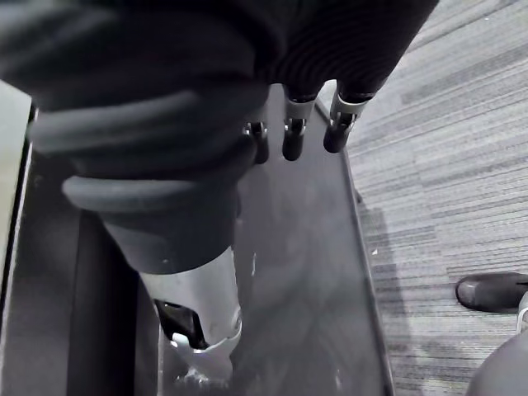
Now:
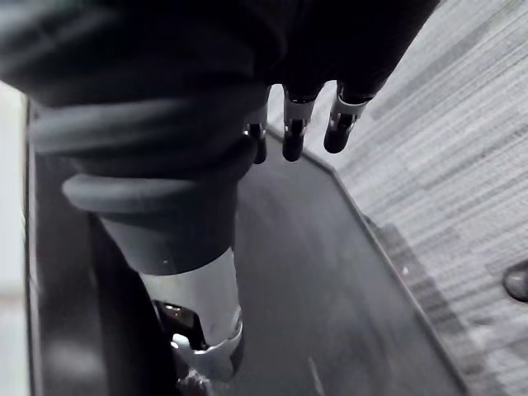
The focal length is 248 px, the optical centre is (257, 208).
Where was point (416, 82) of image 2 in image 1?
[458, 76]
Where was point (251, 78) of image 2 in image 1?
on the gripper
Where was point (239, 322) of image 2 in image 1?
on the gripper
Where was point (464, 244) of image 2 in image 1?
[437, 244]
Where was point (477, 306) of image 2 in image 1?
[425, 299]
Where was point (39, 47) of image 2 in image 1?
on the gripper
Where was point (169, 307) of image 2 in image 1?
on the gripper
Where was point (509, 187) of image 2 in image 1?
[499, 206]
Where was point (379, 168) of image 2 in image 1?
[389, 153]
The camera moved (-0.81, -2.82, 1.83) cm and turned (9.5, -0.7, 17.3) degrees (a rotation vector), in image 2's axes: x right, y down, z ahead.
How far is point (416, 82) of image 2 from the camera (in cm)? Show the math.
Same point in image 1: (458, 76)
Lens distortion: small
Without the rotation = (458, 76) rotated by (-9.5, 0.7, -17.3) degrees = (407, 75)
Shift in x = 407 - 416 = -9 px, too small to triangulate
Depth by eye ≈ 59.7 cm
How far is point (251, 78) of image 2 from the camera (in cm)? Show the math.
Same point in image 1: it moves with the camera, so can't triangulate
Depth by eye ≈ 5.7 cm
